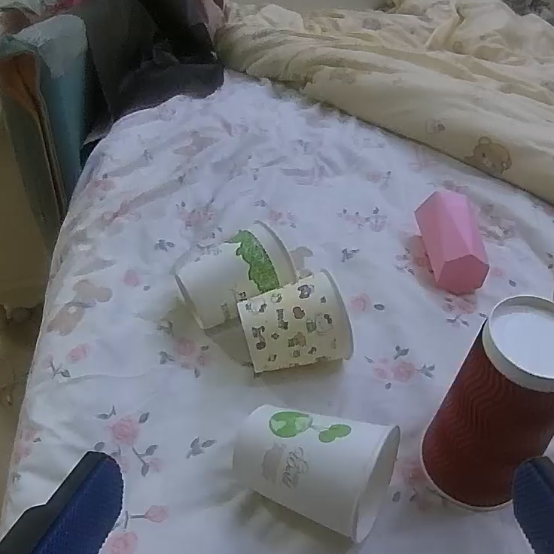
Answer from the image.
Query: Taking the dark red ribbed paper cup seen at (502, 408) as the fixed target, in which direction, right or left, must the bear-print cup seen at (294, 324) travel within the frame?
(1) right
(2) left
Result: 1
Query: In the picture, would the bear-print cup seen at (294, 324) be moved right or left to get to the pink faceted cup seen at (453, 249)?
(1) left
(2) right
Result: 2
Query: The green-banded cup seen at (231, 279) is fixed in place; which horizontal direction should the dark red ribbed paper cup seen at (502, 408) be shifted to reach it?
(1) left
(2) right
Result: 1
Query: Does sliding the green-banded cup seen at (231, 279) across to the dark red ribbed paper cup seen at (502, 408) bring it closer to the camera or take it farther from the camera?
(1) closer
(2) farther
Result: 1
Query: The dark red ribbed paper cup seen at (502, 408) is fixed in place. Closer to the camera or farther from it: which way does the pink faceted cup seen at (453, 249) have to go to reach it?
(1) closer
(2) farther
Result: 1
